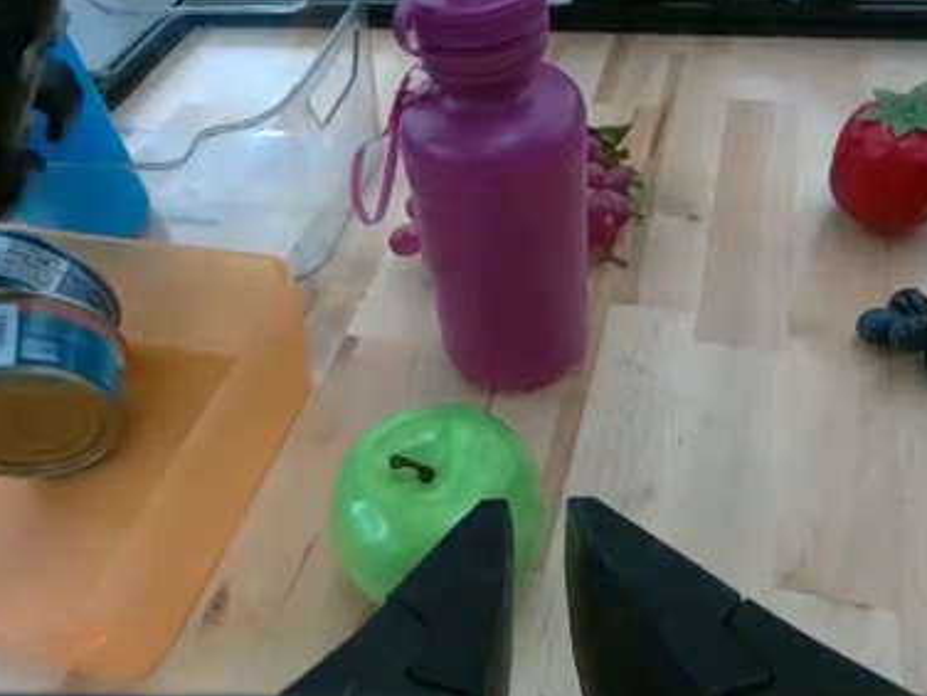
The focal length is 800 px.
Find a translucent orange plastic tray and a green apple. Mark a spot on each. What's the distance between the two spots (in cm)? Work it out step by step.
Translucent orange plastic tray: pixel (57, 566), depth ≈ 35.0 cm
Green apple: pixel (442, 457), depth ≈ 28.2 cm
Offset across the image ≈ 18.0 cm
Depth offset = 35.0 - 28.2 = 6.8 cm
Total distance = sqrt(offset across the image^2 + depth offset^2) = sqrt(18.0^2 + 6.8^2) = 19.2 cm
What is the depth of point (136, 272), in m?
0.40
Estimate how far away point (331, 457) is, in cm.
37.2
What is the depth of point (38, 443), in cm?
35.6
